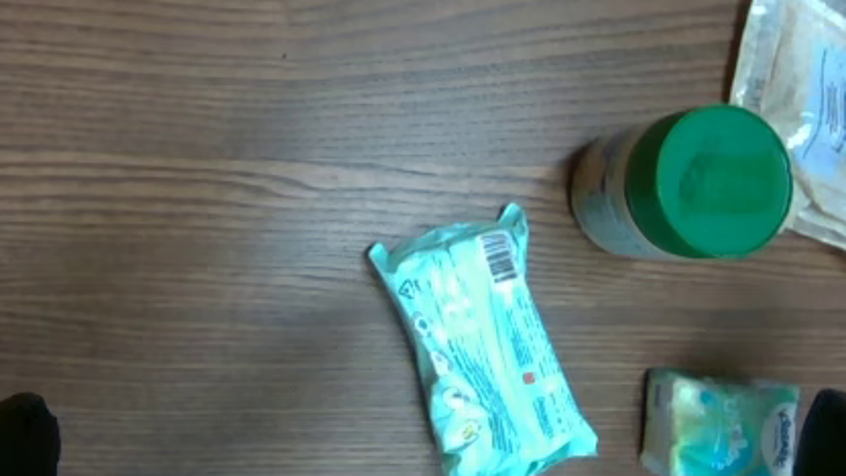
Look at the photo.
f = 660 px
**Question:** If the green-lidded jar gets towed away from the middle of the image, which side goes first, left or right?
**Answer:** right

**Question:** If I put my fingers on the right side of the teal snack packet at (720,424), from the camera's view, are they between the teal snack packet at (720,424) and the barcode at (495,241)?
**Answer:** no

**Question:** To reach the green-lidded jar from the image centre, should the gripper move away from or towards the image's left edge?
**Answer:** away from

**Question:** Suppose the teal snack packet at (720,424) stays put and the barcode gets nudged away from it. Seen from the camera, does the barcode slide left or right?
**Answer:** left

